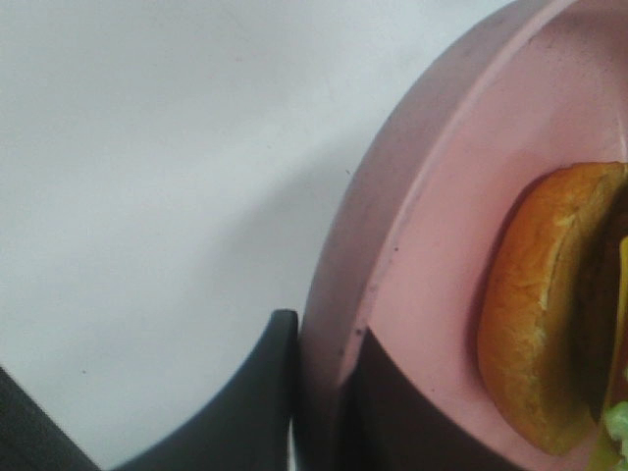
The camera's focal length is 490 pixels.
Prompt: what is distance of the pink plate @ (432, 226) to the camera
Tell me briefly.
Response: Estimated at 13.6 centimetres.

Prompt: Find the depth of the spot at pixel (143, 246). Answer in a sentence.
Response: I'd estimate 25.5 centimetres.

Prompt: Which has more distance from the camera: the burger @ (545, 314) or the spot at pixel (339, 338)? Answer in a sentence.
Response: The more distant is the burger @ (545, 314).

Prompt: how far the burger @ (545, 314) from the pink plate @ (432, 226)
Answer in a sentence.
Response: It comes to 4.4 centimetres.

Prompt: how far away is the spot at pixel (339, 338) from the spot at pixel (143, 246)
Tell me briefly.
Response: Looks like 19.2 centimetres.

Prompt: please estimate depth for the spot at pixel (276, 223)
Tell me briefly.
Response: 30.1 centimetres or so.

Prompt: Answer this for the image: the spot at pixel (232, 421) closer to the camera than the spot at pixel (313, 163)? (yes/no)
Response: Yes

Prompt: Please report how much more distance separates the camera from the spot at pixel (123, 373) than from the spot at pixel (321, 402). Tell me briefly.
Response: Approximately 16.2 centimetres.

